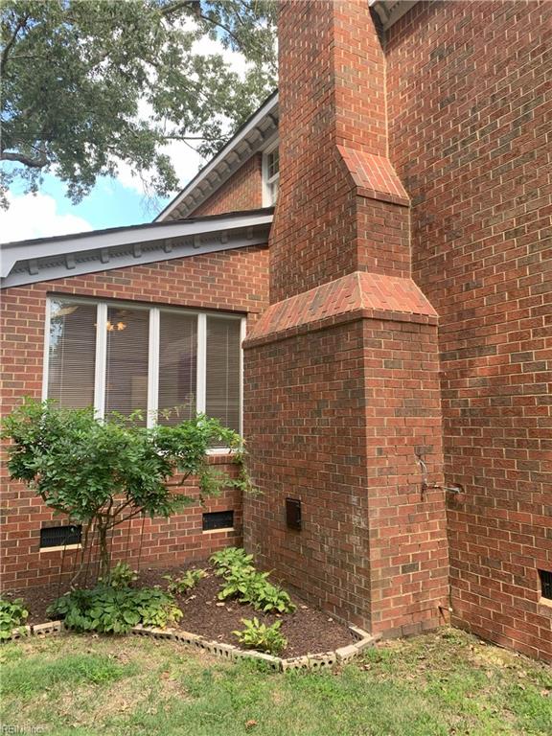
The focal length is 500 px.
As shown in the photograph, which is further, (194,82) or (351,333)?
(194,82)

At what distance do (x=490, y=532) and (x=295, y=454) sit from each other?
2109 mm

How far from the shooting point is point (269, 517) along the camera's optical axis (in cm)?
594

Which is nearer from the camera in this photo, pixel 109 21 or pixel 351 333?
pixel 351 333

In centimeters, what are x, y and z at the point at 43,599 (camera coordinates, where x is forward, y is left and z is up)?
(518, 240, -239)

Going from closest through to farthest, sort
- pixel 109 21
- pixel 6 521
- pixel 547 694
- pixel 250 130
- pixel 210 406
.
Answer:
pixel 547 694
pixel 6 521
pixel 210 406
pixel 250 130
pixel 109 21

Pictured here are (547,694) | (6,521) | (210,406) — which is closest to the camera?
(547,694)

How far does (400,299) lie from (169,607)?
3754 millimetres

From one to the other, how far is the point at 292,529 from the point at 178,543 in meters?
1.66

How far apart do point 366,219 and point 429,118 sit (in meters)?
1.30

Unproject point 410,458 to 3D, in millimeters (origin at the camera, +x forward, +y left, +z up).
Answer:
(4758, -1277, -859)

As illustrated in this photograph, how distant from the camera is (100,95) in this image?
51.2 ft

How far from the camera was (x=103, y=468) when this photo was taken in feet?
14.4

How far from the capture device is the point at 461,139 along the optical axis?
4918 mm

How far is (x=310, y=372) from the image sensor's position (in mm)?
5457

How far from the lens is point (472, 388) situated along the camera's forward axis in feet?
15.2

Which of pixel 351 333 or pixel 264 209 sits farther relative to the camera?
pixel 264 209

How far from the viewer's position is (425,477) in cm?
479

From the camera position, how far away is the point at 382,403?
4699 mm

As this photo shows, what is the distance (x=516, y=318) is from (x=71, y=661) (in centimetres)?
450

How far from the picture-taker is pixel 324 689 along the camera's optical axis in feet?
11.5

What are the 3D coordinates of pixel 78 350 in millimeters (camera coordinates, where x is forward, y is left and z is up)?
(6160, 2431, 218)

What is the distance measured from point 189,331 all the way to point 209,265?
948 millimetres
